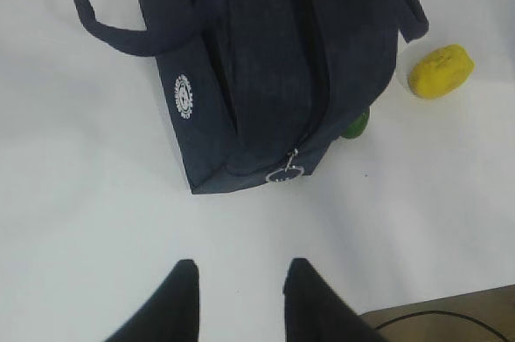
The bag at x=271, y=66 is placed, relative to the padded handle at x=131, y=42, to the right in this shot.
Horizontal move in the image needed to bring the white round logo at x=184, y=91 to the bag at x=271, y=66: right.
